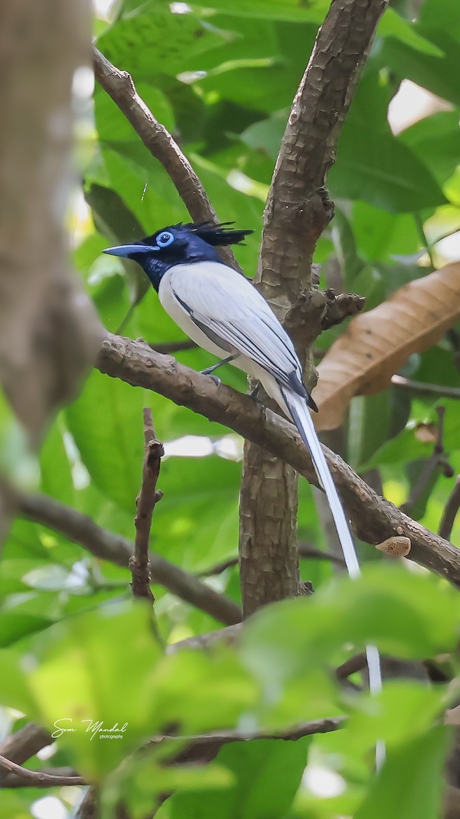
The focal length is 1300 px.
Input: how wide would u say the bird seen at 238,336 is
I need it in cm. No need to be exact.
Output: roughly 6 cm
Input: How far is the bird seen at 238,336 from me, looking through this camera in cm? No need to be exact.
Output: Roughly 83 cm from the viewpoint.
